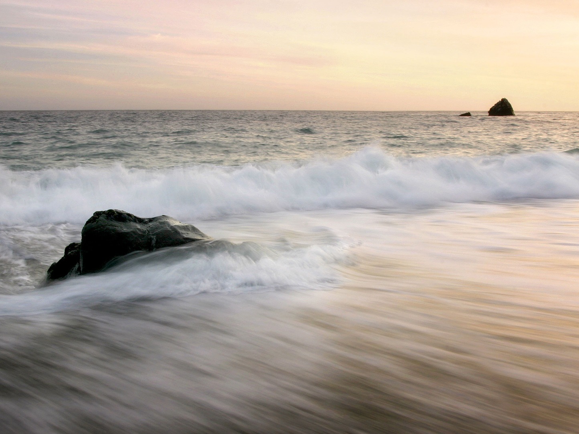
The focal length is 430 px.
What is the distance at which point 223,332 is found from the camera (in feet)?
8.74

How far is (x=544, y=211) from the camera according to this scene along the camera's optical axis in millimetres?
6794

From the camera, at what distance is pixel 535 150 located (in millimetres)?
13984

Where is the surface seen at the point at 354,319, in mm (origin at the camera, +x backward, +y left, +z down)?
(-2847, -420, 670)

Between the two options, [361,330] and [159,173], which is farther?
[159,173]

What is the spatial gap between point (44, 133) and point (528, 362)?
21.1 m

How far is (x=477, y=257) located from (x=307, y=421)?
302 cm

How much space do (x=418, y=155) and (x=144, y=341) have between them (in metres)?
12.0

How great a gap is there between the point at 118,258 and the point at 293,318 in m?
1.74

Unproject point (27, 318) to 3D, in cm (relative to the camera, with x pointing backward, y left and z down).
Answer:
(-276, 172, 67)

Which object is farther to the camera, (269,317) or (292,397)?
(269,317)

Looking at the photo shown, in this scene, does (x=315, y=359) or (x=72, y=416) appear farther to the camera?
(x=315, y=359)

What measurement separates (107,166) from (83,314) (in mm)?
7727

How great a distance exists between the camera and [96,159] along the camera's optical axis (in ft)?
36.1

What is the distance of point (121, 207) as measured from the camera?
6.94 m

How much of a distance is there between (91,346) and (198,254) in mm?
1290

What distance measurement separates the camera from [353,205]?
7423 millimetres

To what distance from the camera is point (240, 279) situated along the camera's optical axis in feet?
11.2

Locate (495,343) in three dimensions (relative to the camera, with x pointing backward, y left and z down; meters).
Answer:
(-2.55, -1.18, 0.73)

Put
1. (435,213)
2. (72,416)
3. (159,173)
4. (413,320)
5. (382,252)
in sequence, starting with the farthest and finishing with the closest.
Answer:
(159,173), (435,213), (382,252), (413,320), (72,416)

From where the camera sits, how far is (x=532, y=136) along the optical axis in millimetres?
20878

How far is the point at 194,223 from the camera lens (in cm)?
619

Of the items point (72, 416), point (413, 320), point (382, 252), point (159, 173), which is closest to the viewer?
point (72, 416)
